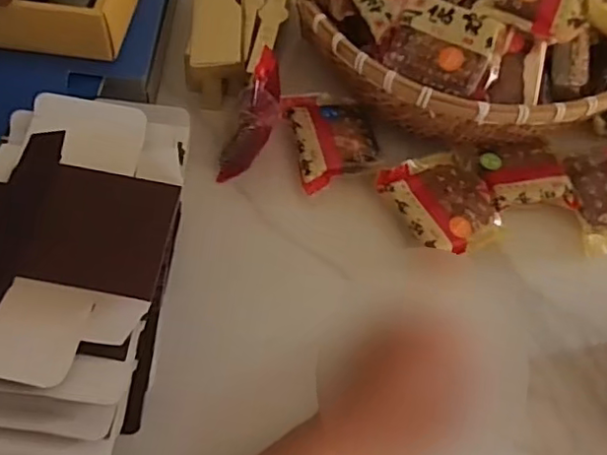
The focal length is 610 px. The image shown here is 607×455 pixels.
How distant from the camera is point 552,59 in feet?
1.874

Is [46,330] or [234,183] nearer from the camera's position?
[46,330]

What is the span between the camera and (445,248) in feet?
1.737

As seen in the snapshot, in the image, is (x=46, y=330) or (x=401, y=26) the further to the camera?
(x=401, y=26)

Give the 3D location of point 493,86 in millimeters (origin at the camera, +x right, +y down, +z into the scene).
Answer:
(164, -123, 537)

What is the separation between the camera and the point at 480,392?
496mm

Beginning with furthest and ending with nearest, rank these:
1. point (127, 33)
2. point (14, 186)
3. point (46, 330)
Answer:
point (127, 33), point (14, 186), point (46, 330)

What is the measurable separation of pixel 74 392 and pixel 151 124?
0.634 feet

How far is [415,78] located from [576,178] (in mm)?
186

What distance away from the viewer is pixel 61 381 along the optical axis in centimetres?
36.4

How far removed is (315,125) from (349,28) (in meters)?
0.106

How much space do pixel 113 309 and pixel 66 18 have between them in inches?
10.19

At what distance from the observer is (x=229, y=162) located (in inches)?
22.18

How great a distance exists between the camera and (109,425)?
1.225 ft

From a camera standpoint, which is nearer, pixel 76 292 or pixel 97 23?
pixel 76 292

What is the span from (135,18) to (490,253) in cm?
39.6

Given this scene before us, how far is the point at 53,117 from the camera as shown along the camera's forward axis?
432 millimetres

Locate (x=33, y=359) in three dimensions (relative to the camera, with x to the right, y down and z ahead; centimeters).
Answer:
(-16.2, 7.9, 36.0)

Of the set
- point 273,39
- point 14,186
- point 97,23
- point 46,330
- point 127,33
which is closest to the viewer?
point 46,330

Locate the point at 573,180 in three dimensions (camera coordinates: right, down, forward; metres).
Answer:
(0.250, -0.044, 0.580)

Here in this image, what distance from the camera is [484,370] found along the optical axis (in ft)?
1.656

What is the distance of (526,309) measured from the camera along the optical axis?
1.771 feet

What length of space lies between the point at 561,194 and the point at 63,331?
440 mm
